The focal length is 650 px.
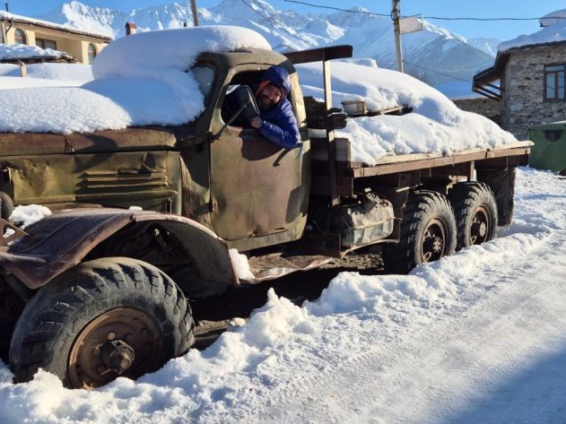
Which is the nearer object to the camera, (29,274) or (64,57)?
(29,274)

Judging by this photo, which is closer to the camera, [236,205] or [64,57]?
[236,205]

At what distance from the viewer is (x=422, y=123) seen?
21.0 ft

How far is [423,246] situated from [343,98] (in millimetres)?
2541

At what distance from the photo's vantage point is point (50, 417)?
283 centimetres

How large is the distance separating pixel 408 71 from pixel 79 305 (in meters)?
72.1

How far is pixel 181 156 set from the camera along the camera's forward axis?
13.6ft

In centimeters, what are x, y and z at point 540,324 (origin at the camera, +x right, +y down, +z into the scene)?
(165, 73, 426)

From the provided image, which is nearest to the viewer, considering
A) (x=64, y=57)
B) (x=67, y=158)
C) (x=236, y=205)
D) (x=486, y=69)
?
(x=67, y=158)

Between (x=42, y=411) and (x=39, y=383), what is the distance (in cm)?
20

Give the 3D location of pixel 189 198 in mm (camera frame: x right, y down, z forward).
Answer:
(-602, -87, 4172)

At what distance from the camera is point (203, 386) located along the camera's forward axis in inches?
127

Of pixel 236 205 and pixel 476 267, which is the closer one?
pixel 236 205

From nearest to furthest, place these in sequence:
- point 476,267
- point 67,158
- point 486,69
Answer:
point 67,158 < point 476,267 < point 486,69

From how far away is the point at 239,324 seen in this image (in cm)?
452

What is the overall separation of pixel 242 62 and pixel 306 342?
2.01 metres

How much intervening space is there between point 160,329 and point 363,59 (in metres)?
10.3

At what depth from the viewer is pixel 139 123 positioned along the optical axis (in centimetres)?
403

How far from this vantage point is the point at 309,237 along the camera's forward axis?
17.5 feet

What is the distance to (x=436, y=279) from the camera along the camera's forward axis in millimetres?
5141

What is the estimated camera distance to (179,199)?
411cm

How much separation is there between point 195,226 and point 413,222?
2.75m

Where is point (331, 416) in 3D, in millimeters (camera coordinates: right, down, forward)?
(224, 949, 3035)
